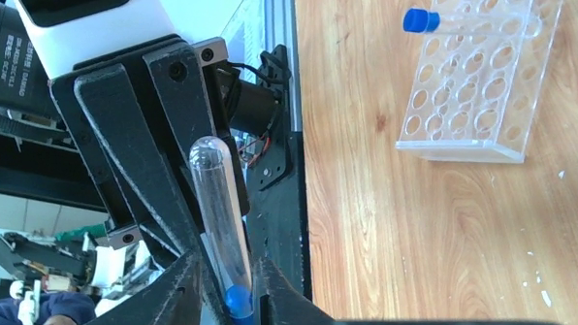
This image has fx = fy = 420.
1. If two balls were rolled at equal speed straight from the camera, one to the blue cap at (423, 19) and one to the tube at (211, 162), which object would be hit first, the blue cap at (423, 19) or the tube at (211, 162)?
The tube
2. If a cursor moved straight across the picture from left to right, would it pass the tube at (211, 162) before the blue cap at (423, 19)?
Yes
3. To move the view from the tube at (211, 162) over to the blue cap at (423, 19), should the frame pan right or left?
Right
